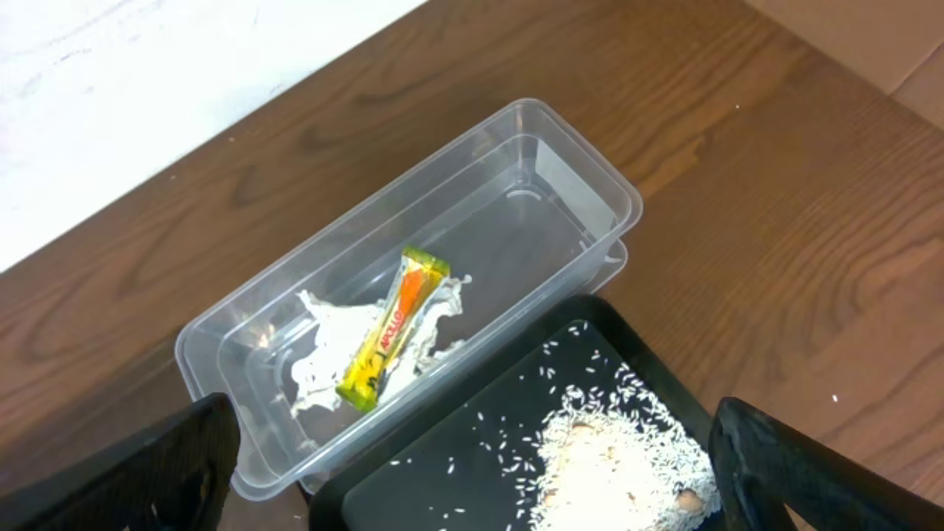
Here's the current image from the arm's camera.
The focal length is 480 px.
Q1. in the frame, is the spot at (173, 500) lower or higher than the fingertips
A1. The spot at (173, 500) is lower in the frame.

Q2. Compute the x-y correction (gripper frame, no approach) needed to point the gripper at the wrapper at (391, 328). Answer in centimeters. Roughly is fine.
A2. Move 6 centimeters to the left and 14 centimeters down.

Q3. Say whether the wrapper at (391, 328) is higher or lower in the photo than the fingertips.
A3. The wrapper at (391, 328) is higher in the photo.

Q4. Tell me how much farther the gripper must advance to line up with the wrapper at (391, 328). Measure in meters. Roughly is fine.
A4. Roughly 0.26 meters.

